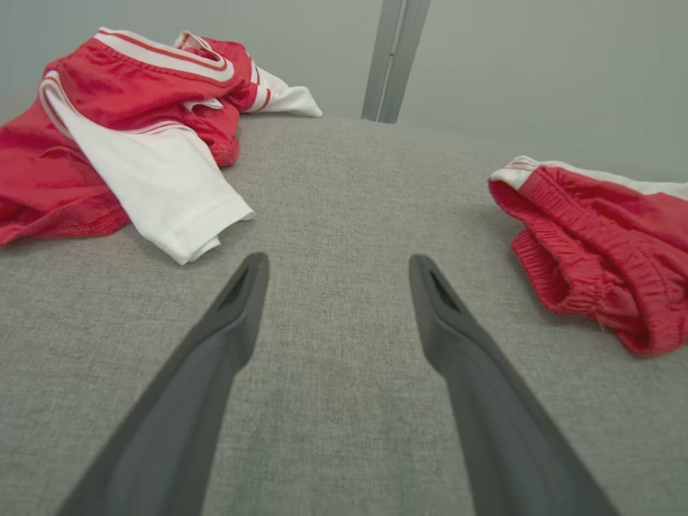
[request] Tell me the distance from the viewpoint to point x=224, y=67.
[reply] 0.30 metres
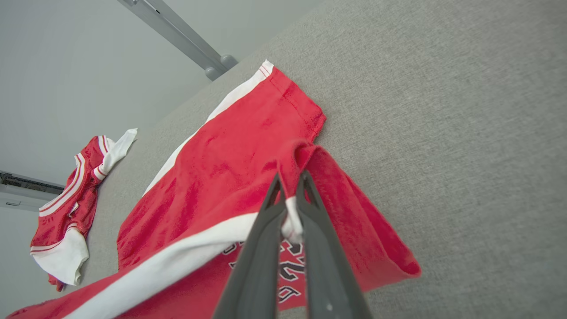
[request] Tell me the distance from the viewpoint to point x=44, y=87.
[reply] 0.64 metres
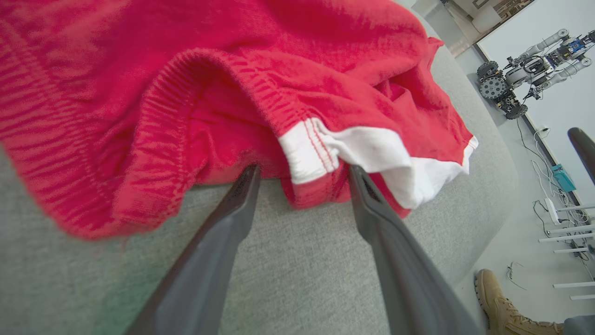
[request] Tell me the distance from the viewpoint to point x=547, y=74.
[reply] 1.97 metres
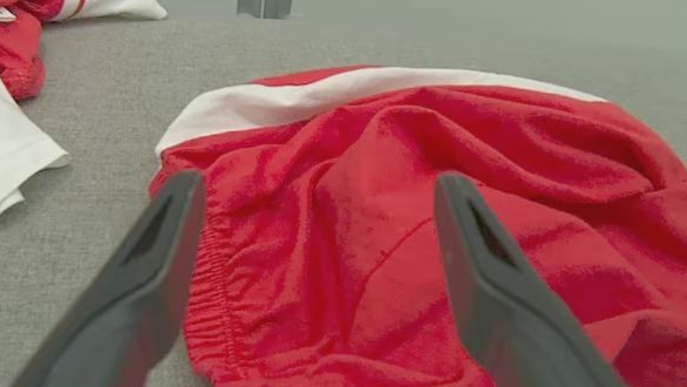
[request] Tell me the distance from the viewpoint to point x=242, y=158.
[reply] 0.23 metres
